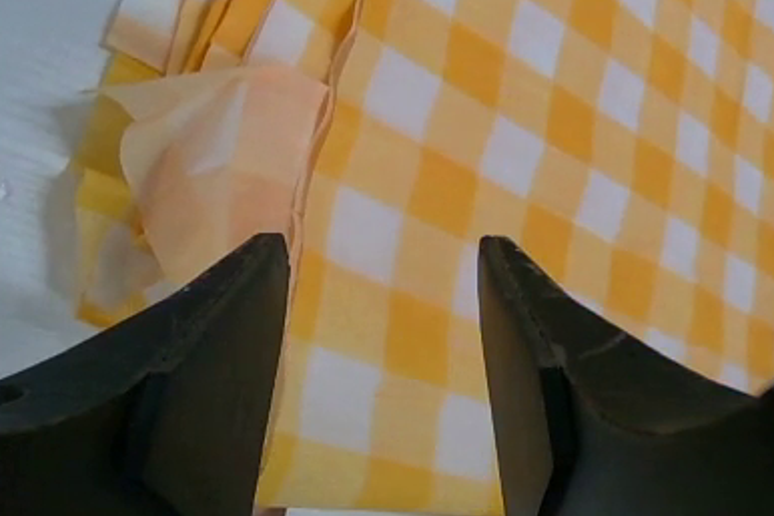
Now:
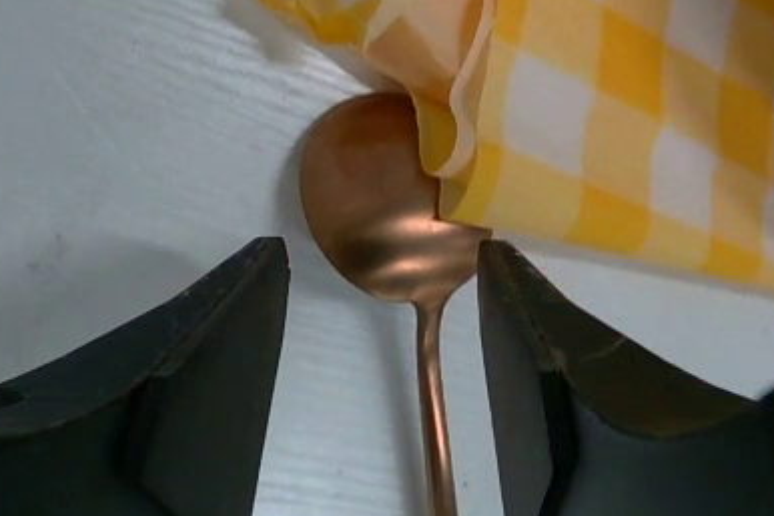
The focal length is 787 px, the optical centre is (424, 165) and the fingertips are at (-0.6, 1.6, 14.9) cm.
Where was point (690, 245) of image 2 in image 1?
[473, 497]
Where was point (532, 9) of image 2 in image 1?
[325, 305]
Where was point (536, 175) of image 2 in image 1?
[326, 456]
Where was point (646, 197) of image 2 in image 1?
[431, 460]
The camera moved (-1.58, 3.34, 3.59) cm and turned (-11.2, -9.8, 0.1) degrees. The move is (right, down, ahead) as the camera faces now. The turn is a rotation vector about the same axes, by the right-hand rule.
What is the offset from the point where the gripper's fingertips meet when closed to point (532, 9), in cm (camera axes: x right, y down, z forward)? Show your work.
Same point in image 1: (325, 305)
Lens distortion: small
With the camera's turn undone = (325, 305) rotated by (11.2, 9.8, -0.1) degrees = (461, 149)
Shift in y = 149 - 9 = 140 px
Pixels from centre = 149 - 165 = -16 px
Depth = (focal length × move down - pixels from centre × move ahead) / shift = (787 × 3.34 - (-16) × 3.59) / 140 = (2628.58 - (-57.44)) / 140 = 2686.02 / 140 = 19.2 cm
Right of the camera = (x - centre x) × depth / focal length = (532 - 424) × 19.2 / 787 = 2.6 cm
Down from the camera = (y - centre y) × depth / focal length = (9 - 165) × 19.2 / 787 = -3.8 cm
Offset = (right, down, depth) - fingertips = (2.6, -3.8, 19.2) - (-0.6, 1.6, 14.9) = (3.2, -5.4, 4.3) cm
Between the fingers? no
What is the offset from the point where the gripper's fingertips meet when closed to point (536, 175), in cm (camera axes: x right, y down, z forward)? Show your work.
Same point in image 1: (326, 456)
Lens distortion: small
With the camera's turn undone = (326, 456) rotated by (11.2, 9.8, -0.1) degrees = (463, 289)
Shift in y = 289 - 175 = 114 px
Pixels from centre = 289 - 165 = 124 px
Depth = (focal length × move down - pixels from centre × move ahead) / shift = (787 × 3.34 - 124 × 3.59) / 114 = (2628.58 - 445.16) / 114 = 2183.42 / 114 = 19.2 cm
Right of the camera = (x - centre x) × depth / focal length = (536 - 424) × 19.2 / 787 = 2.7 cm
Down from the camera = (y - centre y) × depth / focal length = (175 - 165) × 19.2 / 787 = 0.2 cm
Offset = (right, down, depth) - fingertips = (2.7, 0.2, 19.2) - (-0.6, 1.6, 14.9) = (3.3, -1.4, 4.3) cm
Between the fingers? no
